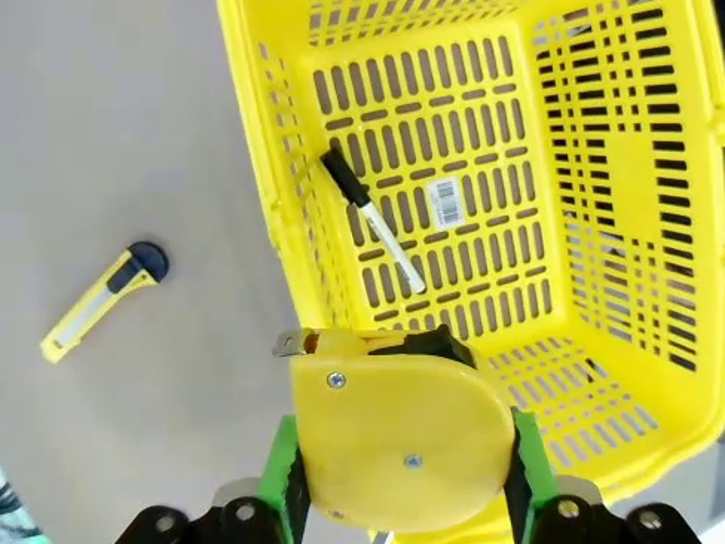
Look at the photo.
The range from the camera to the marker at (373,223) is 0.41 meters.
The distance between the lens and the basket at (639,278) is 0.36 meters.
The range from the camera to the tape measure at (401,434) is 0.12 meters.
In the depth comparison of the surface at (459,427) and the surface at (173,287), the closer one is the surface at (459,427).
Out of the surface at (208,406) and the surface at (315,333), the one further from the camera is the surface at (208,406).
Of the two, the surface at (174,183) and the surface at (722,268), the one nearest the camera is the surface at (722,268).
